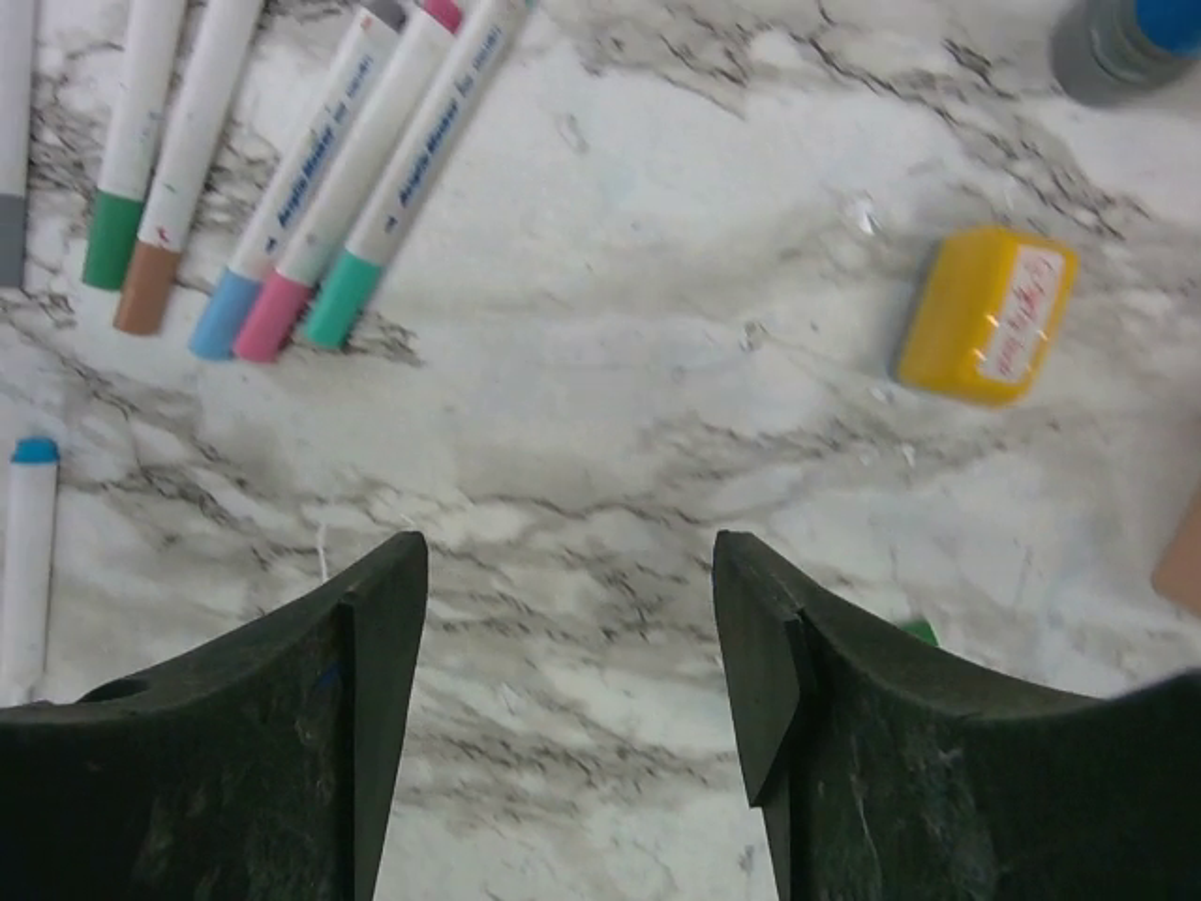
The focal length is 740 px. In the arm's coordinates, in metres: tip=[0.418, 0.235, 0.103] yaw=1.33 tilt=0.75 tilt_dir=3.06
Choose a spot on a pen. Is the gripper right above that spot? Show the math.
Pen: pixel (372, 32)
Where the gripper would land: (618, 473)
Offset right in the image ≈ -0.067 m
Offset up in the image ≈ 0.128 m
Image right, in the arm's axes = (cos(yaw), sin(yaw)) = (cos(1.33), sin(1.33)) = (0.238, 0.971)
Image up, in the arm's axes = (-sin(yaw), cos(yaw)) = (-0.971, 0.238)
Move = offset right × image right + offset up × image up = -0.067 × (0.238, 0.971) + 0.128 × (-0.971, 0.238) = (-0.140, -0.035) m
Target = tip + move = (0.418, 0.235) + (-0.140, -0.035) = (0.278, 0.200) m
Distance to move = √((-0.140)² + (-0.035)²) = 0.144 m
Lined up (within 0.02 m)? 0.144 ≥ 0.02, so no
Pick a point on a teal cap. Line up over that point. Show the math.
Teal cap: pixel (351, 280)
Where the gripper would land: (618, 473)
Offset right in the image ≈ -0.079 m
Offset up in the image ≈ 0.060 m
Image right, in the arm's axes = (cos(yaw), sin(yaw)) = (cos(1.33), sin(1.33)) = (0.238, 0.971)
Image up, in the arm's axes = (-sin(yaw), cos(yaw)) = (-0.971, 0.238)
Move = offset right × image right + offset up × image up = -0.079 × (0.238, 0.971) + 0.060 × (-0.971, 0.238) = (-0.077, -0.062) m
Target = tip + move = (0.418, 0.235) + (-0.077, -0.062) = (0.341, 0.173) m
Distance to move = √((-0.077)² + (-0.062)²) = 0.099 m
Lined up before moving (within 0.02 m)? 0.099 ≥ 0.02, so no
